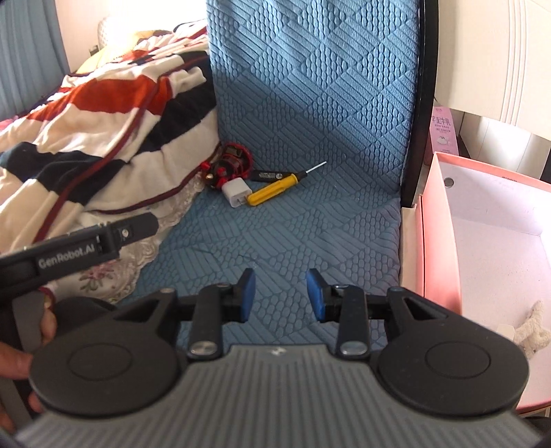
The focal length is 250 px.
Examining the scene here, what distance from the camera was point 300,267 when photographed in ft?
1.110

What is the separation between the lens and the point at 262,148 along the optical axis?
47.3 centimetres

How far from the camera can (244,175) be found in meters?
0.495

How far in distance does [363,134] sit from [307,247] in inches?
8.11

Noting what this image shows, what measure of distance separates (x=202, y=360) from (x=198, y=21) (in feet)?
4.762

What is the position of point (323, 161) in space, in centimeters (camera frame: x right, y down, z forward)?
(8.1, -9.1, 46.1)

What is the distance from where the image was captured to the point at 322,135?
428 mm

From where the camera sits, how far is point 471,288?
0.273 meters

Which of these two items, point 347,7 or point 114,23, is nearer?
point 347,7

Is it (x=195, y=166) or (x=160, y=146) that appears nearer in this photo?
(x=160, y=146)

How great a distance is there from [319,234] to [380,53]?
290mm

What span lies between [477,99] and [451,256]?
0.264 meters

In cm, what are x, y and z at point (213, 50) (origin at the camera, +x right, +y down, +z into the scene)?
(-11.7, -28.3, 37.8)

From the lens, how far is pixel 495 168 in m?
0.286

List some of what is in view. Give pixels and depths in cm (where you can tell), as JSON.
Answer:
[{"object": "open pink box", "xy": [444, 224], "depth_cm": 23.8}, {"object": "small cream plush", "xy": [531, 327]}]

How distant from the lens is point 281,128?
1.444 ft

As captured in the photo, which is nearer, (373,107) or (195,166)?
(373,107)

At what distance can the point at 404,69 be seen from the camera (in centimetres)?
29.8
